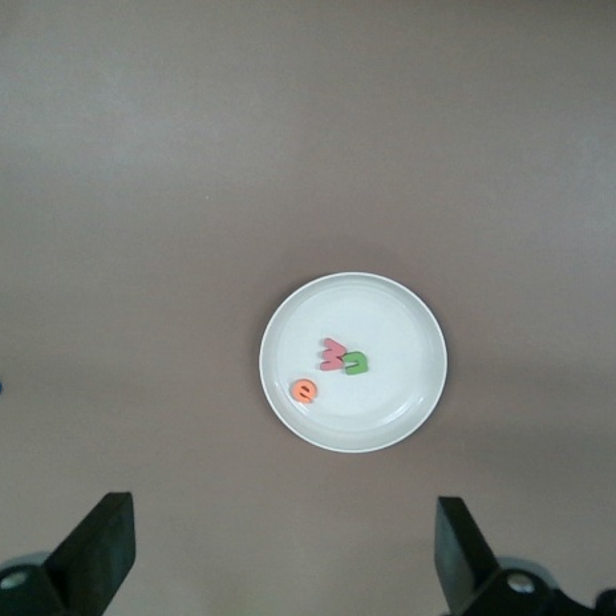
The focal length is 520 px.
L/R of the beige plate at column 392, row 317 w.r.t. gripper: Right.
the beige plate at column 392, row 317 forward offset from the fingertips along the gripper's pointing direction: 39 cm.
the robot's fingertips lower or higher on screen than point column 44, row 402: Lower.
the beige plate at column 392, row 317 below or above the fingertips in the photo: Above.
